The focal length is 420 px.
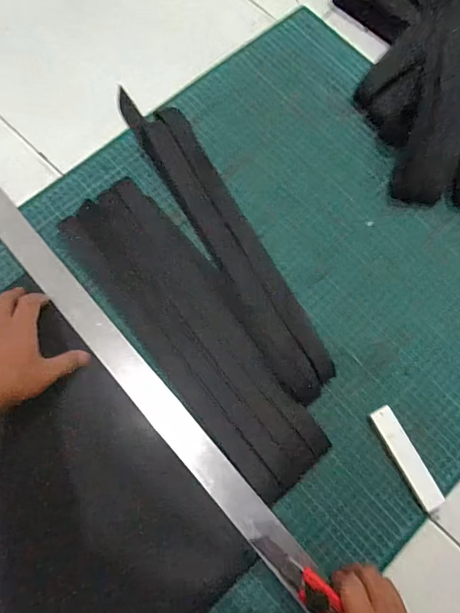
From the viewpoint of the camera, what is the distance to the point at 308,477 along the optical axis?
1.519 ft

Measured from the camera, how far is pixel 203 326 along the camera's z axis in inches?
19.19

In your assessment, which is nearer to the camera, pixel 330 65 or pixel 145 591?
pixel 145 591

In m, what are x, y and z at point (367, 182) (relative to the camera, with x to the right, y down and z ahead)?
(0.184, -0.166, 0.555)

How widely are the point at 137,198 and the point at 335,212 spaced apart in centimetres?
25.6

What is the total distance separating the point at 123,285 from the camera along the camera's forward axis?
50.5cm

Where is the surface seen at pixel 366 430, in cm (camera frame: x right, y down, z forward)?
(15.7, 14.2, 47.8)

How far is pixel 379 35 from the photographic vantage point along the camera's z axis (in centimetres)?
59.1

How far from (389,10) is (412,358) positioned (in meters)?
0.491

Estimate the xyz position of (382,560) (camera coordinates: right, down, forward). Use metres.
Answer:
(0.164, 0.273, 0.447)

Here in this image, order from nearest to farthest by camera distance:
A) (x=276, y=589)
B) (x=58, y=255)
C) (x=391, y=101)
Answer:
(x=276, y=589) → (x=58, y=255) → (x=391, y=101)

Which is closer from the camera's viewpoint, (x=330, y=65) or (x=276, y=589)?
(x=276, y=589)

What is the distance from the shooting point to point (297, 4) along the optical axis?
2.068 feet

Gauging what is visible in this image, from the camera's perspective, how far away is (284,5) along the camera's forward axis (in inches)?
24.86

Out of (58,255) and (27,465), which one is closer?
(27,465)

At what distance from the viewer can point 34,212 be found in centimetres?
53.0

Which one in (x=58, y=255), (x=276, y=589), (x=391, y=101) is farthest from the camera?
(x=391, y=101)

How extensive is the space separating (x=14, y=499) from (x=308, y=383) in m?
0.344

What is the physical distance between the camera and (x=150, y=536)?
0.460m

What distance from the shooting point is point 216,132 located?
565 mm

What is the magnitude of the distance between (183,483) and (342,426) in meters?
0.190

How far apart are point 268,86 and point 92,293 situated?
0.376 metres

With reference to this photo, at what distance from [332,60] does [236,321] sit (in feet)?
1.339
